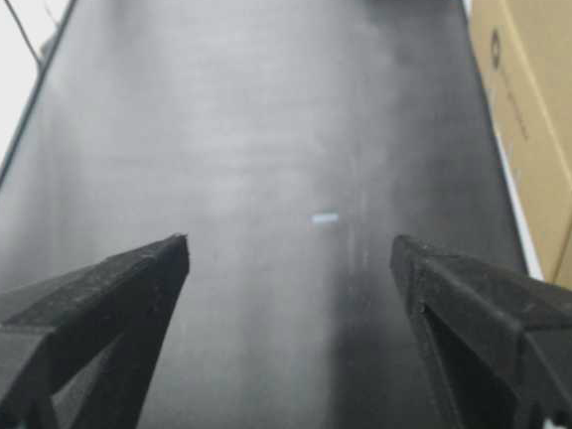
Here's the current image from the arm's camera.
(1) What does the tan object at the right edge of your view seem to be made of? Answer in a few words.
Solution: Brown cardboard
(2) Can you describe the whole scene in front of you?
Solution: I'm looking across a dark, slightly shiny surface that is mostly bare, with one small pale blue strip near the middle. My two dark gripper fingers reach in from the lower left and lower right. Something tan that looks like cardboard stands along the right edge, and a bright white area shows at the upper left.
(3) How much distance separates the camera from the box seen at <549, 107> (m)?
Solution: 0.314
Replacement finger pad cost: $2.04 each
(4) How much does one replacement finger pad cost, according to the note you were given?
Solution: $2.04 each
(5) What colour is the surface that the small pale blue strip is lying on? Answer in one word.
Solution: Black
